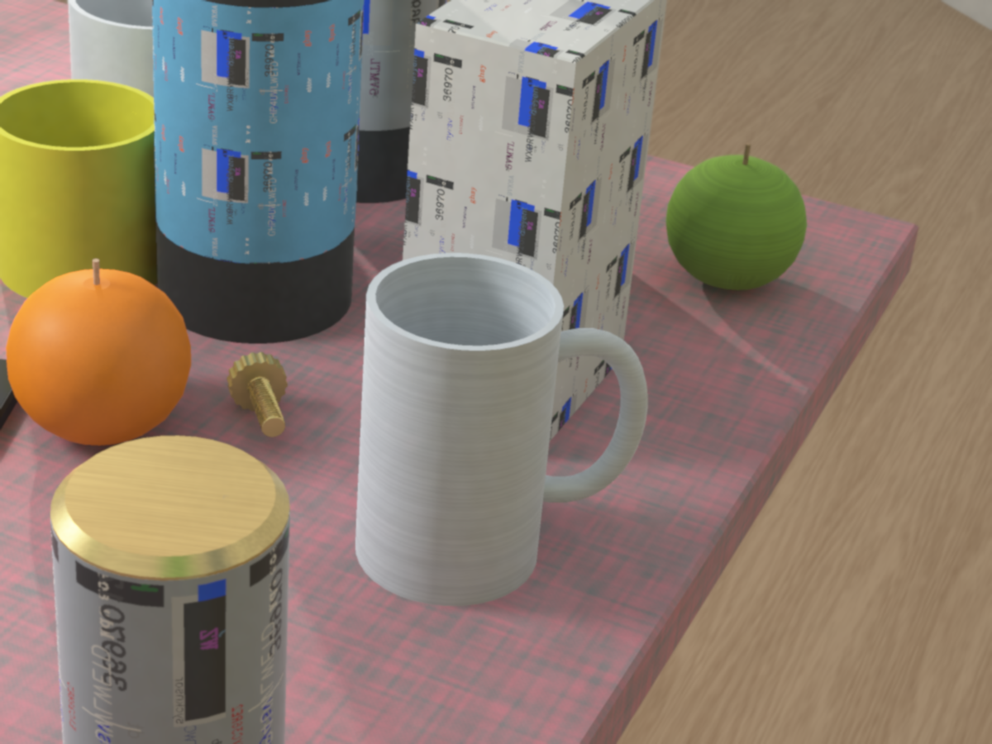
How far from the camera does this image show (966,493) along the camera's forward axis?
2410 mm

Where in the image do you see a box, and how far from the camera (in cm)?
[537,150], 71.8 cm

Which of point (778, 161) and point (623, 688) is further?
point (778, 161)

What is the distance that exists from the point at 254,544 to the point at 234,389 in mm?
273

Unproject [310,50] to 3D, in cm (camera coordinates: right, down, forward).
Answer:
(-7.5, -13.0, 78.2)

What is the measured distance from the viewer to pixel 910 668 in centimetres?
211.1

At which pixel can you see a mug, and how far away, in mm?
(470, 425), 659 mm

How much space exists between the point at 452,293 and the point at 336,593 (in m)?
0.117

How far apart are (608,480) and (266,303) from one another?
0.196 meters

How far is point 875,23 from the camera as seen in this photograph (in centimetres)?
380.2

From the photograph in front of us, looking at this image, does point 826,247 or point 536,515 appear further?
point 826,247

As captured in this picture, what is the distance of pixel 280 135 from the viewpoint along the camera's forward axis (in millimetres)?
796

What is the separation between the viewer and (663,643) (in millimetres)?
711

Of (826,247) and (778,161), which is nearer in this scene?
(826,247)

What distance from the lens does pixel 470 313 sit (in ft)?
2.334

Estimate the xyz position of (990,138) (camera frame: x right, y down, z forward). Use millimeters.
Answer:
(861, -406, 3362)

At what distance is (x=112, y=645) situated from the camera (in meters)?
0.527

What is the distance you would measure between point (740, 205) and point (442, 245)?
0.604ft

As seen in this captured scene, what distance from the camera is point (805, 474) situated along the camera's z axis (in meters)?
2.421
